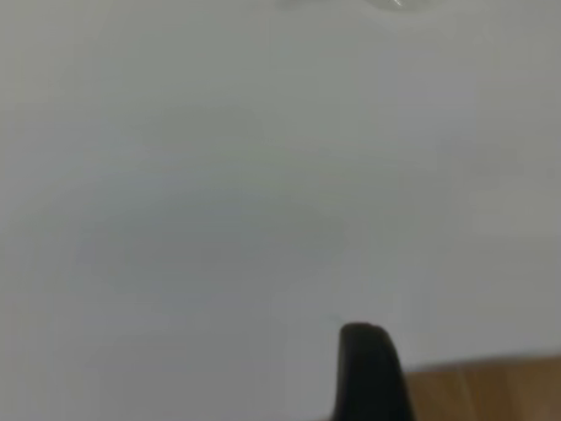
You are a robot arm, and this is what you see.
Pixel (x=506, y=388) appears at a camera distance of 50in.
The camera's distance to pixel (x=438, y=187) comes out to 20in.
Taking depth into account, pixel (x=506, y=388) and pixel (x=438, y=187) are 34in apart.
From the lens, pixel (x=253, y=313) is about 19in away.
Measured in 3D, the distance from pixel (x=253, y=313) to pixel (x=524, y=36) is 12in.
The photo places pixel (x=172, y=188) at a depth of 20in.
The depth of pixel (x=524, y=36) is 22in.
